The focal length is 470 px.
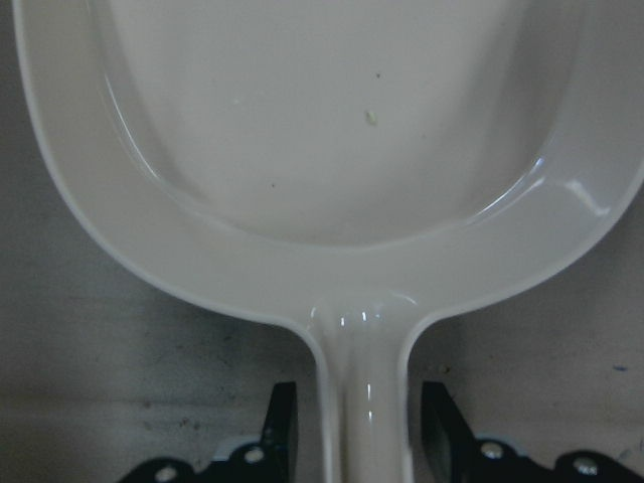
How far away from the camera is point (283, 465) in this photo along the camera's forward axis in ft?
0.406

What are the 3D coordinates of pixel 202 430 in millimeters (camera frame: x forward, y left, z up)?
(126, 33, -51)

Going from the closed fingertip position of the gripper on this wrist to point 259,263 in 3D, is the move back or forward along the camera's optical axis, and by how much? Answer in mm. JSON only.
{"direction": "forward", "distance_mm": 33}

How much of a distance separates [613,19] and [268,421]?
0.199 m

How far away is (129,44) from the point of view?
0.194 m

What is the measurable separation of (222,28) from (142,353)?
14.6 centimetres

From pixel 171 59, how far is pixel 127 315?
112mm

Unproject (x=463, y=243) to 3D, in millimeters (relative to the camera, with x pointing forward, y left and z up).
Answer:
(197, -59, 0)

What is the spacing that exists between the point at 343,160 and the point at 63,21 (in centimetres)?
12.1

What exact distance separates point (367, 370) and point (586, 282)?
0.369 feet

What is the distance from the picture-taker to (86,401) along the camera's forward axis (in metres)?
0.214

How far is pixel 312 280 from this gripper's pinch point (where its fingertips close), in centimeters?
5.4

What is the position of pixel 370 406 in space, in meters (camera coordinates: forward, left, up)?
(0.167, -0.017, -0.058)

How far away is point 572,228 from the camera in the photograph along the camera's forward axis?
17.8cm

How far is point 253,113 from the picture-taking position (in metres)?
0.198

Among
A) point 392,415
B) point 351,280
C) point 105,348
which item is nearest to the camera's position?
point 392,415

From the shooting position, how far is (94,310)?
0.208 m

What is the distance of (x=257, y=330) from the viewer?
0.688 ft

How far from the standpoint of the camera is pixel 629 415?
218 millimetres

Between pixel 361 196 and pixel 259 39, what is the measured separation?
7.8cm

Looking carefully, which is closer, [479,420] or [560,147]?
[560,147]

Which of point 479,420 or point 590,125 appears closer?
point 590,125

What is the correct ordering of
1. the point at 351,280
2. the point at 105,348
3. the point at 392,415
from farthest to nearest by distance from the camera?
the point at 105,348
the point at 351,280
the point at 392,415

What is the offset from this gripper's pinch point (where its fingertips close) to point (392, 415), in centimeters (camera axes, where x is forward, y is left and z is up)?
(0.8, -1.3, -0.4)

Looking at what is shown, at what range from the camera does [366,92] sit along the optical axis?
19.7 cm

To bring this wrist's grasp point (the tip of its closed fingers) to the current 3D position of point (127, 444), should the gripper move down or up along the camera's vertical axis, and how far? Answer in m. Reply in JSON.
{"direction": "down", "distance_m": 0.036}

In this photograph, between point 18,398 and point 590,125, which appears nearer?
point 590,125
